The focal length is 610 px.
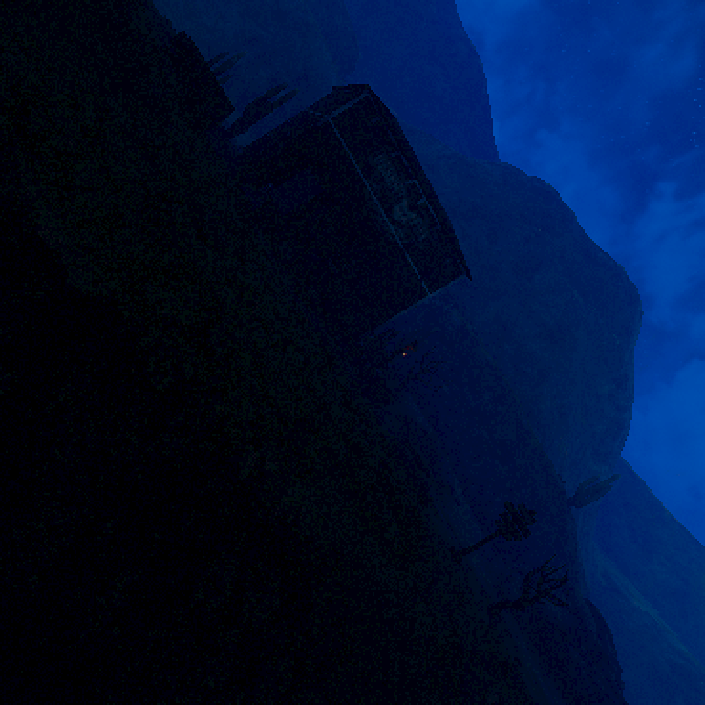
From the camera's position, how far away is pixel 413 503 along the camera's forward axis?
71.9ft

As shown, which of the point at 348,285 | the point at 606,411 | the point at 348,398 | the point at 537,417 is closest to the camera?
the point at 348,398

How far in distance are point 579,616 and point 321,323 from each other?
22.4 meters

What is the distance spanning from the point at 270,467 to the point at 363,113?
1762cm

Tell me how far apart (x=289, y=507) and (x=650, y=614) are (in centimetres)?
7594

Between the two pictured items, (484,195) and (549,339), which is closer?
(549,339)

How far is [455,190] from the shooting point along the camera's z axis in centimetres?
6692

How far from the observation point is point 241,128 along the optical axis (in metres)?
31.4

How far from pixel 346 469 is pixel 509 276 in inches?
1842

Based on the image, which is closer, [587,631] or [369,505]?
[369,505]

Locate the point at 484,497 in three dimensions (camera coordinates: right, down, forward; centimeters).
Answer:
(827, 905, 4227)

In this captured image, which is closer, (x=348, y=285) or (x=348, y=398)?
(x=348, y=398)

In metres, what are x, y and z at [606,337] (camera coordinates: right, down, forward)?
(26.20, -2.08, 67.49)

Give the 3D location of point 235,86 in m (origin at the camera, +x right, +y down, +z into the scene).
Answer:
(-9.74, -22.30, 48.09)

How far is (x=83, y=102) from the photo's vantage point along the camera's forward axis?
14.9 meters

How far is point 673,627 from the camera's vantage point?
3490 inches

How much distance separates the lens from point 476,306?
56.8m

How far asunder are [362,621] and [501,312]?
45396 mm

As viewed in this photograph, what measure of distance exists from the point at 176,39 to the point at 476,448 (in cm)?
3236

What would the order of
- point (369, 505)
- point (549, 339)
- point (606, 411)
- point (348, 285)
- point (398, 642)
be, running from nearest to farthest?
point (398, 642), point (369, 505), point (348, 285), point (549, 339), point (606, 411)

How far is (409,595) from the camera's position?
1830 cm

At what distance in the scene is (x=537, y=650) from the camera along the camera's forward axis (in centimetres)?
3329

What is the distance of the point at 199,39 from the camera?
150 feet
